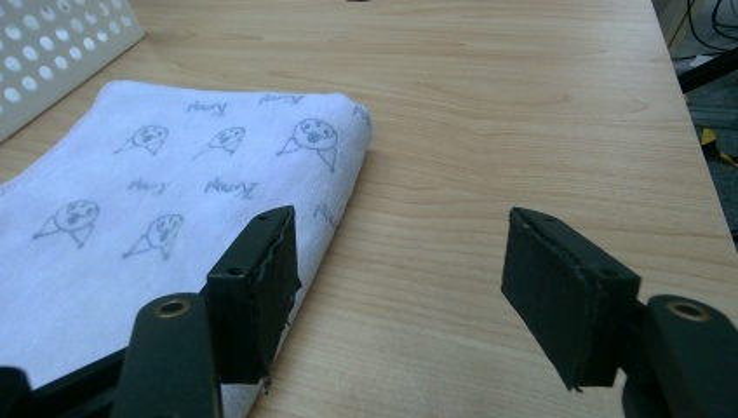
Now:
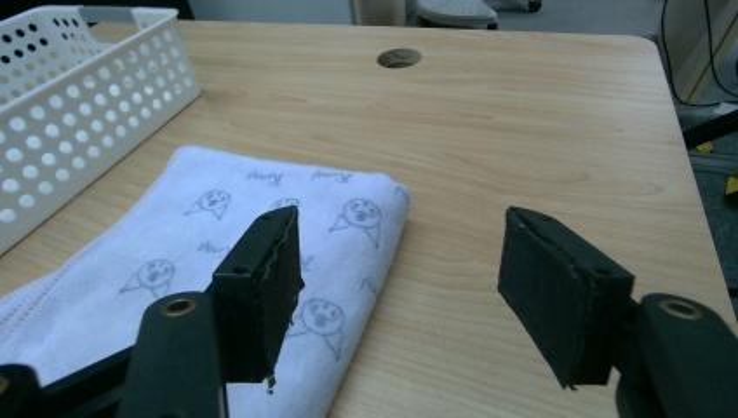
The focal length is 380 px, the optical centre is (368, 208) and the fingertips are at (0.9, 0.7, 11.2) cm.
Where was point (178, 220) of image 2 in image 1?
[106, 158]
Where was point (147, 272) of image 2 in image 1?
[66, 214]
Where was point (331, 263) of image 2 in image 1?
[279, 189]
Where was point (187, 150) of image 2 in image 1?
[118, 85]
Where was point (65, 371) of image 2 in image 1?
out of view
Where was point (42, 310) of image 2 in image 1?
out of view
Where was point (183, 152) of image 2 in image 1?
[114, 86]
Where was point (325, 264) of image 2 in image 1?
[271, 190]
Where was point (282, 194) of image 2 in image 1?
[227, 124]
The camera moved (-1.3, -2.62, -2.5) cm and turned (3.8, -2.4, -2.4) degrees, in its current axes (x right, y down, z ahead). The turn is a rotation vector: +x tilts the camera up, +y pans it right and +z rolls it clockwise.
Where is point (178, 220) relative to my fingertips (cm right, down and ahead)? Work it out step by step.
Same point in image 1: (106, 158)
Lens distortion: small
Without the rotation = (106, 158) rotated by (-3.8, 2.4, 2.4) degrees = (132, 174)
Disparity in x = 132 - 178 = -46 px
Pixels from centre = 132 - 368 = -236 px
Depth = (focal length × move right - pixels from centre × move ahead) / disparity = (380 × (-1.3) - (-236) × (-2.5)) / (-46) = (-494 - 590) / (-46) = -1084 / (-46) = 23.6 cm
Right of the camera = (x - centre x) × depth / focal length = (178 - 368) × 23.6 / 380 = -11.8 cm
Down from the camera = (y - centre y) × depth / focal length = (220 - 208) × 23.6 / 380 = 0.7 cm
From the fingertips = (right, down, depth) - fingertips = (-11.8, 0.7, 23.6) - (0.9, 0.7, 11.2) = (-12.7, 0.0, 12.4) cm
Between the fingers? no
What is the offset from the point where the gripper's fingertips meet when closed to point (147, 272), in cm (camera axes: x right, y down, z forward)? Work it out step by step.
Same point in image 1: (66, 214)
Lens distortion: small
Without the rotation = (66, 214) rotated by (-3.8, 2.4, 2.4) degrees = (90, 227)
Disparity in x = 90 - 147 = -57 px
Pixels from centre = 90 - 368 = -278 px
Depth = (focal length × move right - pixels from centre × move ahead) / disparity = (380 × (-1.3) - (-278) × (-2.5)) / (-57) = (-494 - 695) / (-57) = -1189 / (-57) = 20.9 cm
Right of the camera ≈ -12.3 cm
Down from the camera ≈ 3.6 cm
From the fingertips = (right, down, depth) - fingertips = (-12.3, 3.6, 20.9) - (0.9, 0.7, 11.2) = (-13.2, 2.9, 9.7) cm
Between the fingers? no
